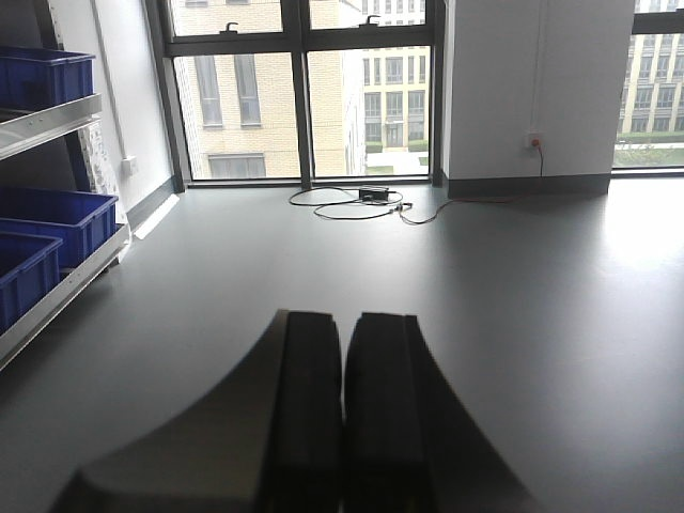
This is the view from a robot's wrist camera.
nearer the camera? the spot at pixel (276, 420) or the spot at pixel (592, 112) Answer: The spot at pixel (276, 420)
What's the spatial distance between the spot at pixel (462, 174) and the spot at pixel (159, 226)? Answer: 1.72 metres
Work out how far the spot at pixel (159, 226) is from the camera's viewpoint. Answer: 2.89 metres
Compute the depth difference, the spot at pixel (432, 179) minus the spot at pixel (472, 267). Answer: 1.12 metres
